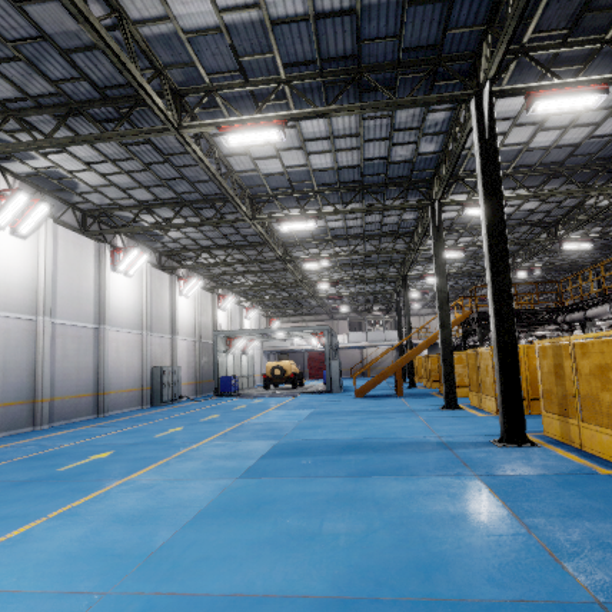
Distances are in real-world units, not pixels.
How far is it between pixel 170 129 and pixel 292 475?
29.4 feet

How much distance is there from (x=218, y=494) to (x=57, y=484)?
3255 mm

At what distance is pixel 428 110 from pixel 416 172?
4.33 metres

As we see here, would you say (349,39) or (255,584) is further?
(349,39)

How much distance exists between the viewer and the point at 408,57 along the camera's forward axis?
11.2 meters

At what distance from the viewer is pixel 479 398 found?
679 inches

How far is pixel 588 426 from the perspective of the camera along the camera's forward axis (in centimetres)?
874

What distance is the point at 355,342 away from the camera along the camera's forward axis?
51389 mm

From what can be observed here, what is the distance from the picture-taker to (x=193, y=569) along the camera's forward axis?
171 inches

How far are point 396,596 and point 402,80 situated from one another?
1191 cm

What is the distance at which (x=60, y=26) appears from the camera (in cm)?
969

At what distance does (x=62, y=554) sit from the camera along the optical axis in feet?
16.0

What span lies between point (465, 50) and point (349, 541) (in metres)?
11.1

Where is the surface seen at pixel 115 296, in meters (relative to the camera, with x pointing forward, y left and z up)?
(22.51, 9.39, 0.44)

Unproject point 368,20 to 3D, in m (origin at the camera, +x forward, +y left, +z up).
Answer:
(9.92, -1.33, 6.12)

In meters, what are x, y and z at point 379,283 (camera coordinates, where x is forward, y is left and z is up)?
(42.85, -6.88, 2.04)

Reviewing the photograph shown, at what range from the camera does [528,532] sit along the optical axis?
16.1ft

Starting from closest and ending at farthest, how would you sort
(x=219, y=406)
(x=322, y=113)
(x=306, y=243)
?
1. (x=322, y=113)
2. (x=219, y=406)
3. (x=306, y=243)

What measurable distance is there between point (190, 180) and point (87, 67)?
22.5ft

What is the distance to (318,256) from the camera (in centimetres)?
2654

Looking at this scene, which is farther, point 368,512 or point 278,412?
point 278,412

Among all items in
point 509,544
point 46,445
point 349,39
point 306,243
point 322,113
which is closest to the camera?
point 509,544

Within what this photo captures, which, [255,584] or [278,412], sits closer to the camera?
[255,584]
